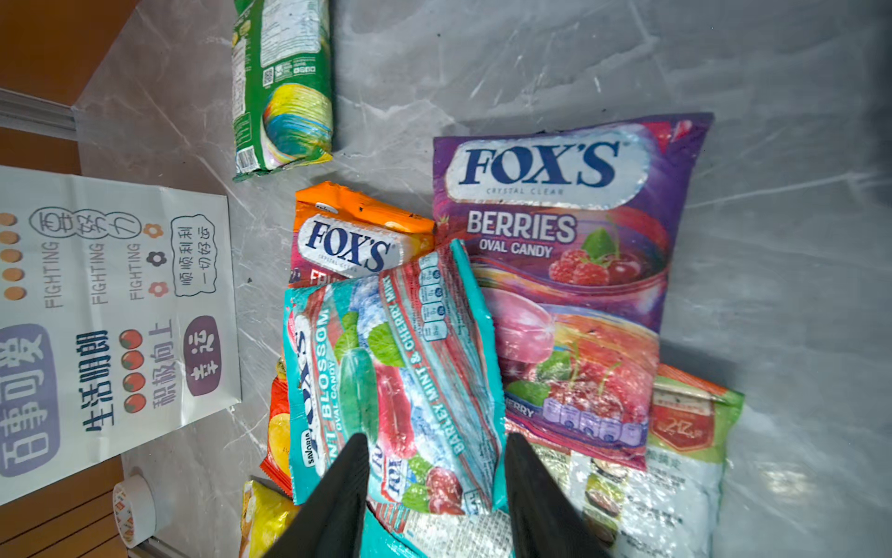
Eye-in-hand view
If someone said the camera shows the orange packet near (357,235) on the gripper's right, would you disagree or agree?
disagree
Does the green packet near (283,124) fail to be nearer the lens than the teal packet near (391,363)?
yes
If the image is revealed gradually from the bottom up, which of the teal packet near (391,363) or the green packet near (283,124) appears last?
the green packet
